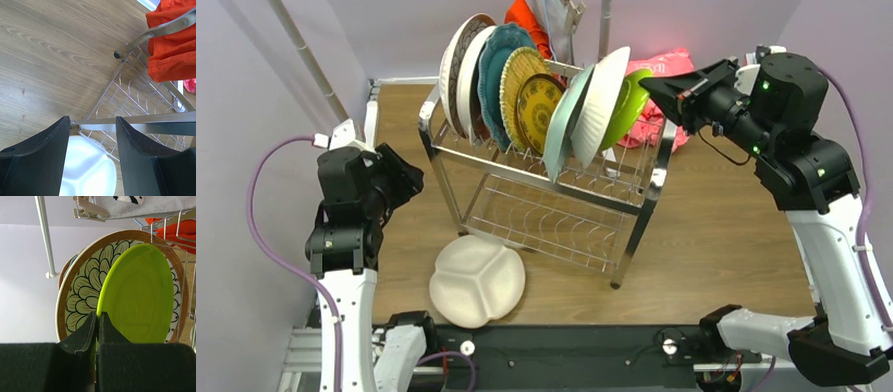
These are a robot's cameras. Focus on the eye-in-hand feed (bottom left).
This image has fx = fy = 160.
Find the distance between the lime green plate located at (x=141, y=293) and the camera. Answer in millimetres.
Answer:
195 mm.
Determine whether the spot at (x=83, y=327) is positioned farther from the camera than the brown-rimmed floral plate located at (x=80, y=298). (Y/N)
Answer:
N.
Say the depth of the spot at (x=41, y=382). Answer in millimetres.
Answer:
30 mm.
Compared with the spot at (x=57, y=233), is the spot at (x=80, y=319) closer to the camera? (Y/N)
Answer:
Y.
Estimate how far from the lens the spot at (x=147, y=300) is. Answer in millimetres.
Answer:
203 mm.
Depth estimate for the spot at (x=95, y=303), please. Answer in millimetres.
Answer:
214 mm.
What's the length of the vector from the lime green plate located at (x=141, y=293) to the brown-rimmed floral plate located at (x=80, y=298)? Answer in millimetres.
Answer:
75 mm.
